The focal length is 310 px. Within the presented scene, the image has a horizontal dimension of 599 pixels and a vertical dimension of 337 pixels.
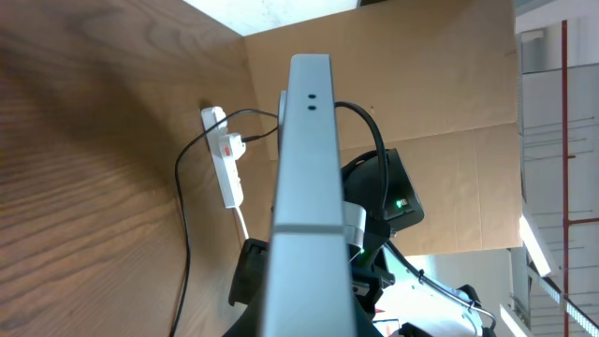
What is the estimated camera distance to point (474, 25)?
2.819 ft

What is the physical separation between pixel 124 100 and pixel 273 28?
2.188 feet

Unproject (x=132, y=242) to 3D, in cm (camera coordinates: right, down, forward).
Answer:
(-19.8, 8.6, 35.3)

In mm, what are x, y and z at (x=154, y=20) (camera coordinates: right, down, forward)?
(-232, -235, 475)

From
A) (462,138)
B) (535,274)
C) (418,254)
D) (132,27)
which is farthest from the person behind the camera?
(535,274)

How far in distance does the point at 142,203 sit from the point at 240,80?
0.556 m

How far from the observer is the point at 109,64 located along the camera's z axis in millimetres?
360

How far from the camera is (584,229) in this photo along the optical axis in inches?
121.93

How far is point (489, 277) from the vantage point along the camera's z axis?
3.724 m

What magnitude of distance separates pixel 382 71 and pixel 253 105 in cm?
40.9

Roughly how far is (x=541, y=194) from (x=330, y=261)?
3913 mm

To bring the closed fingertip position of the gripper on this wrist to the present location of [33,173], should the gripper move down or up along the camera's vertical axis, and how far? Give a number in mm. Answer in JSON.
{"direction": "up", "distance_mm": 30}

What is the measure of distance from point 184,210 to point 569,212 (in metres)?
3.948

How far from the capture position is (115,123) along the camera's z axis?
1.167 feet

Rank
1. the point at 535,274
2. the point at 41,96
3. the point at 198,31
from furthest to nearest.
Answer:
the point at 535,274, the point at 198,31, the point at 41,96

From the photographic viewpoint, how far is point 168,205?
1.434ft

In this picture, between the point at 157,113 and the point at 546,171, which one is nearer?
the point at 157,113

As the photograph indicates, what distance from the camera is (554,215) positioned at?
312.2 cm

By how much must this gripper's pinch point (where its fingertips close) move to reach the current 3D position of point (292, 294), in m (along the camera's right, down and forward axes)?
(-0.001, -0.010, -0.037)

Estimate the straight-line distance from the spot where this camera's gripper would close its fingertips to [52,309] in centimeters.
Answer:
27.4

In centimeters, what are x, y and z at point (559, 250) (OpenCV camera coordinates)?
(272.4, 86.0, 318.8)

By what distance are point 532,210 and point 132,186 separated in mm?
3836

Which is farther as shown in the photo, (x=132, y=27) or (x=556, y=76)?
(x=556, y=76)

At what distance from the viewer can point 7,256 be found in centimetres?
22.6

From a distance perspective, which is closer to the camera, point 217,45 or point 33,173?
point 33,173

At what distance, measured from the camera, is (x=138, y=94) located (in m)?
0.405

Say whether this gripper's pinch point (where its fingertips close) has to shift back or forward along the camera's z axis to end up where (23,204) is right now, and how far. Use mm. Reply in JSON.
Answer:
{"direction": "forward", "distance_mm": 147}
